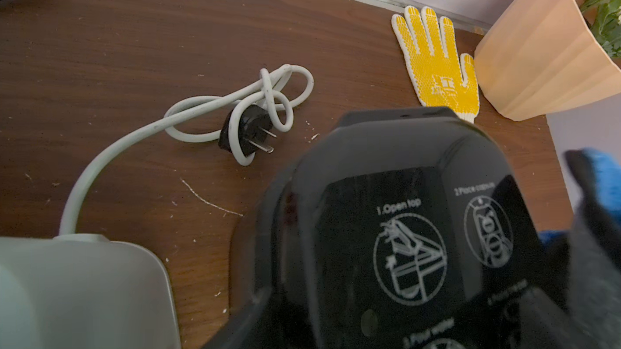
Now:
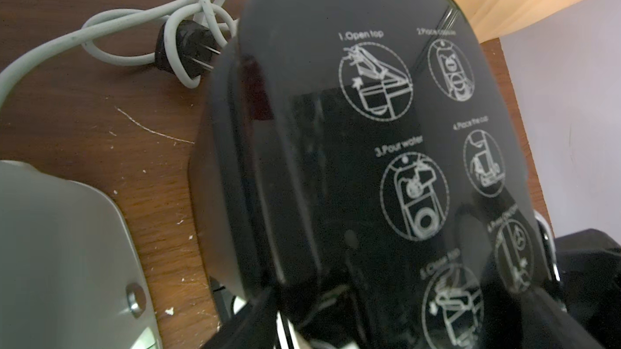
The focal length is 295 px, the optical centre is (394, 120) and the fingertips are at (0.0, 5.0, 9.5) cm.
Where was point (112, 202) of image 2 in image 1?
[164, 269]
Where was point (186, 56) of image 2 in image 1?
[244, 139]
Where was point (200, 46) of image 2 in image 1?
[258, 128]
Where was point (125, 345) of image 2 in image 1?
out of view
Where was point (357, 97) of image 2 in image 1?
[390, 279]
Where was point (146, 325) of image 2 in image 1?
out of view
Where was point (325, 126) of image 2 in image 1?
[355, 314]
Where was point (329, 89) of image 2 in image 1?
[362, 274]
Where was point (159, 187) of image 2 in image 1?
[204, 257]
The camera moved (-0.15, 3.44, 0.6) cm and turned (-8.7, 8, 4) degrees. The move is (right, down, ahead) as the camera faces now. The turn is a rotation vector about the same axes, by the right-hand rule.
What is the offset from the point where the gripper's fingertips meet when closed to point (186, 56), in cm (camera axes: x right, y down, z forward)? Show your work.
Match in image 1: (244, 139)
Lens distortion: small, but non-square pixels can throw off triangulation
Depth ≈ 23.6 cm
Right of the camera ≈ -16.7 cm
Down from the camera ≈ -4.8 cm
From the fingertips = (right, down, depth) − fingertips = (-16.7, -4.8, 23.6) − (0.0, 5.0, 9.5) = (-16.7, -9.8, 14.1) cm
Between the fingers? no
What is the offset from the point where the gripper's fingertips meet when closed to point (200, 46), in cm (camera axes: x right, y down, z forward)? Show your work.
Match in image 1: (258, 128)
Lens distortion: small, but non-square pixels can throw off triangulation
Depth ≈ 24.2 cm
Right of the camera ≈ -16.0 cm
Down from the camera ≈ -5.7 cm
From the fingertips = (right, down, depth) − fingertips = (-16.0, -5.7, 24.2) − (0.0, 5.0, 9.5) = (-16.0, -10.7, 14.7) cm
Between the fingers? no
